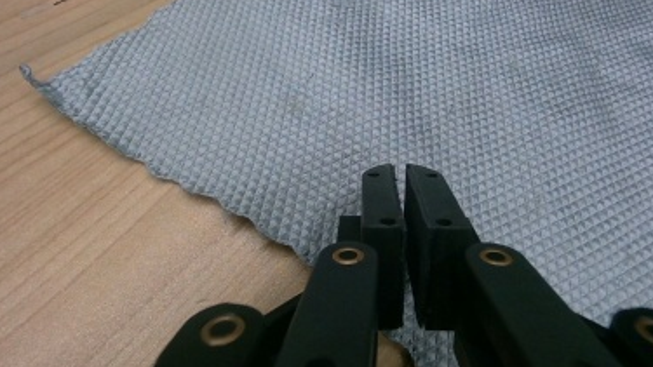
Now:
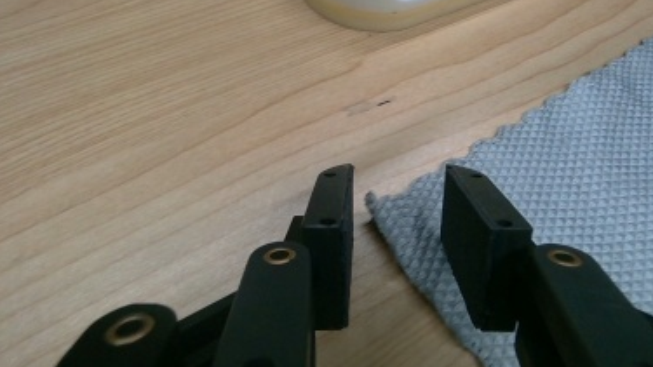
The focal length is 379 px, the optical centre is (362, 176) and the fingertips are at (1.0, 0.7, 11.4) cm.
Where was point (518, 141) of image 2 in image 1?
[190, 4]
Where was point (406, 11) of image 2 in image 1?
out of view
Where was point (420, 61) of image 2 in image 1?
out of view
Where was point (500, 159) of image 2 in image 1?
[171, 19]
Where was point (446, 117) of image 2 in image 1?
[124, 1]
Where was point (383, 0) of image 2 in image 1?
out of view
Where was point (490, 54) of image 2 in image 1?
out of view
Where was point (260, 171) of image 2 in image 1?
out of view
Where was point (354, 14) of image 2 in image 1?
out of view
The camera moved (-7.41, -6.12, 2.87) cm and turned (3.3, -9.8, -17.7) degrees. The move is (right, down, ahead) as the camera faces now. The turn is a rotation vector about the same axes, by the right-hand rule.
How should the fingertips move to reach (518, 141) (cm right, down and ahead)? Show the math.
In image 1: (190, 4)
Lens distortion: small
Without the rotation = (190, 4) rotated by (-3.3, 9.8, 17.7) degrees = (317, 6)
Parallax in x = 317 − 518 = -201 px
Pixels from centre = 317 − 362 = -45 px
Depth = (focal length × move right − pixels from centre × move ahead) ÷ parallax = (379 × (-7.41) − (-45) × 2.87) ÷ (-201) = (-2808.39 − (-129.15)) ÷ (-201) = -2679.24 ÷ (-201) = 13.3 cm
Right of the camera = (x − centre x) × depth ÷ focal length = (518 − 362) × 13.3 ÷ 379 = 5.5 cm
Down from the camera = (y − centre y) × depth ÷ focal length = (141 − 176) × 13.3 ÷ 379 = -1.2 cm
From the fingertips = (right, down, depth) − fingertips = (5.5, -1.2, 13.3) − (1.0, 0.7, 11.4) = (4.5, -1.9, 1.9) cm
Between the fingers? no
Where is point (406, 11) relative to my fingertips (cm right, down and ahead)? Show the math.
In image 1: out of view, so can't triangulate
Depth by eye ≈ 15.1 cm
Right of the camera = (x − centre x) × depth ÷ focal length = (406 − 362) × 15.1 ÷ 379 = 1.8 cm
Down from the camera = (y − centre y) × depth ÷ focal length = (11 − 176) × 15.1 ÷ 379 = -6.6 cm
From the fingertips = (right, down, depth) − fingertips = (1.8, -6.6, 15.1) − (1.0, 0.7, 11.4) = (0.8, -7.3, 3.7) cm
Between the fingers? no
